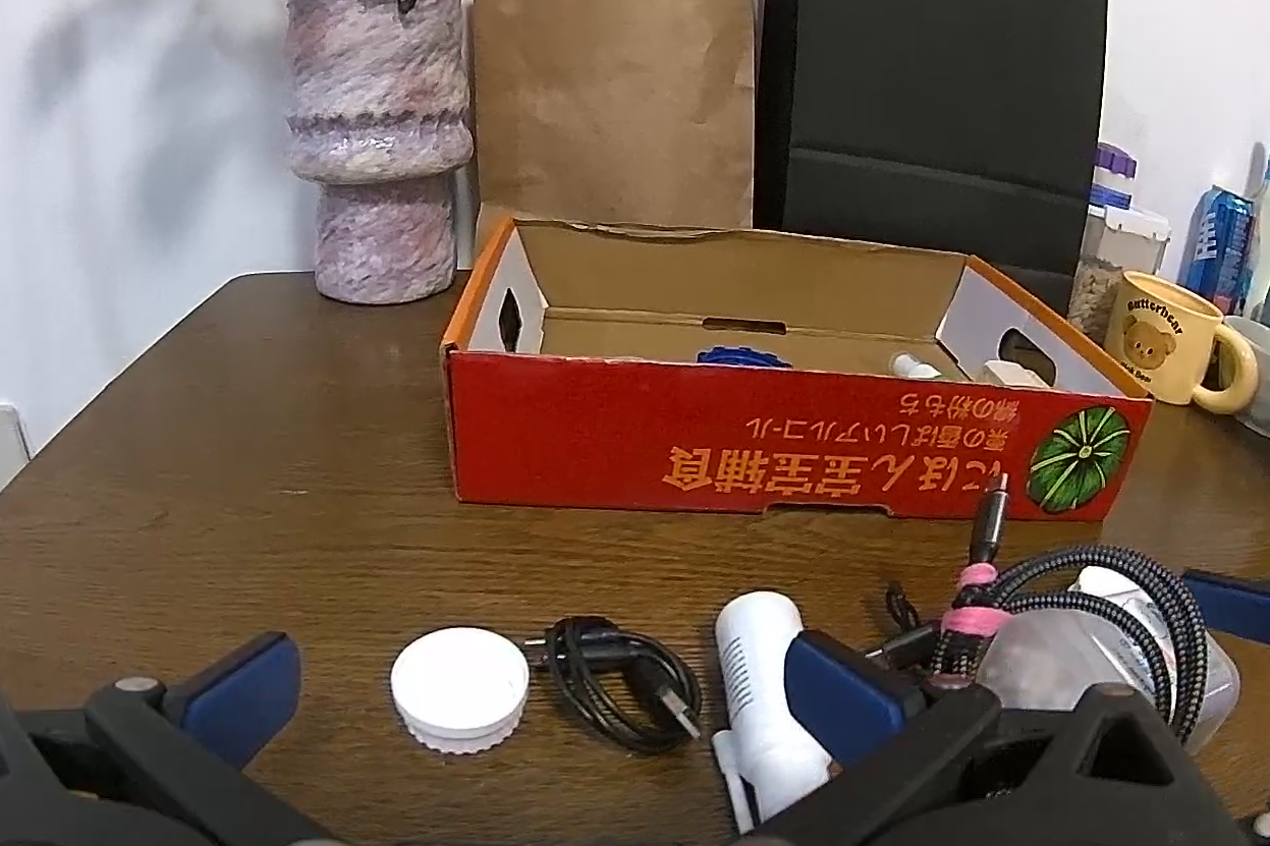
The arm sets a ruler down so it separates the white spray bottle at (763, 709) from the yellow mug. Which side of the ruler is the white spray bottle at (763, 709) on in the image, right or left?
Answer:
Left
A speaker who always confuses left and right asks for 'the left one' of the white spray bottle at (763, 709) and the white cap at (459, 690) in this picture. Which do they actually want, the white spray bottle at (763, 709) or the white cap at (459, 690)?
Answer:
The white spray bottle
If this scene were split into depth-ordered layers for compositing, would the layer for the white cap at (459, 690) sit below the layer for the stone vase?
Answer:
No
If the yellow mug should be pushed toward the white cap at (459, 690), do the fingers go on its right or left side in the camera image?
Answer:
Right
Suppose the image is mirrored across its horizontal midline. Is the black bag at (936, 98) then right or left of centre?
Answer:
Right
